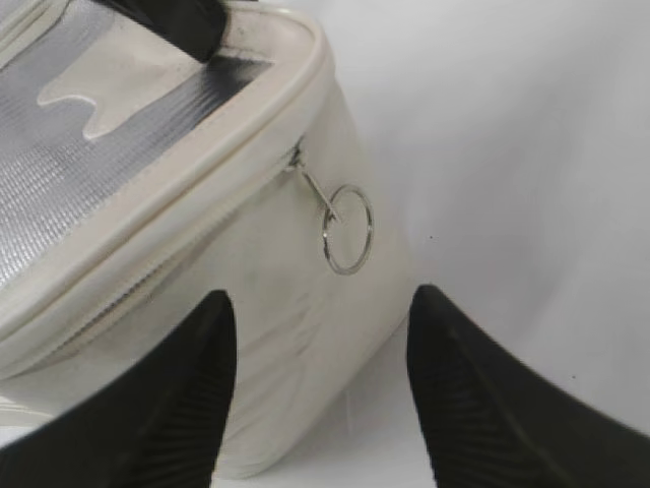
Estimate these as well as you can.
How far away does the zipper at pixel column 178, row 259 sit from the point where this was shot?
0.125 m
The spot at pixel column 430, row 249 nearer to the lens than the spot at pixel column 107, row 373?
nope
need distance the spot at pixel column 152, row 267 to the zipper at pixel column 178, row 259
0.009 m
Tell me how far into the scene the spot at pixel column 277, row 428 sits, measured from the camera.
0.190 m
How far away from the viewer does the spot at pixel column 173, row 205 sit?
0.115 m
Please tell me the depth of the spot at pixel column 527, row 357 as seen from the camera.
0.212 m
